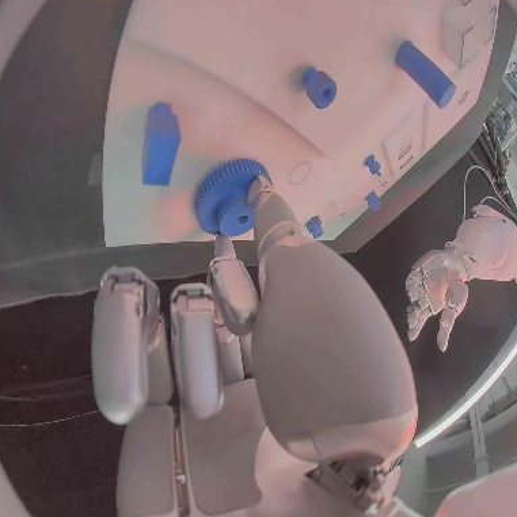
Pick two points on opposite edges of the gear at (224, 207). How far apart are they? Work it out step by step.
True size ≈ 5.2 cm
Edges: (214, 235), (243, 159)
Apparent size = √((243 - 214)² + (235 - 159)²) = 81 px
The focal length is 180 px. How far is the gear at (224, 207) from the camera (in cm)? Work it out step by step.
Distance from the camera = focal length · true size / apparent size = 180 · 5.2 / 81 = 11.6 cm
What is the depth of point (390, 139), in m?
0.16
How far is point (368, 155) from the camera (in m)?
0.18
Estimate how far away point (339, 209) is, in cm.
27.2
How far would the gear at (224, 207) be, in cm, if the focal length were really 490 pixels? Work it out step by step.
Distance from the camera = focal length · true size / apparent size = 490 · 5.2 / 81 = 31.5 cm
